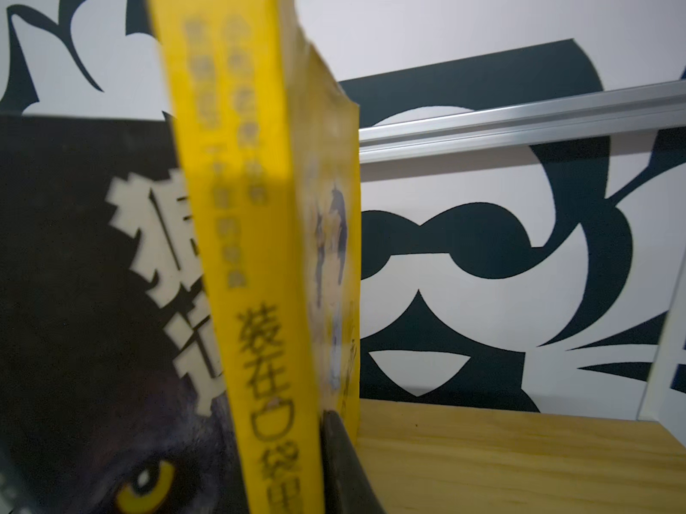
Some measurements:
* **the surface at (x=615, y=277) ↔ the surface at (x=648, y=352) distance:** 3.6 inches
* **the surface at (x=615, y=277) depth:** 13.0 inches
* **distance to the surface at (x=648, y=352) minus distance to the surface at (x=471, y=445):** 5.5 inches
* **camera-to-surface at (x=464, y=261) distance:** 13.3 inches
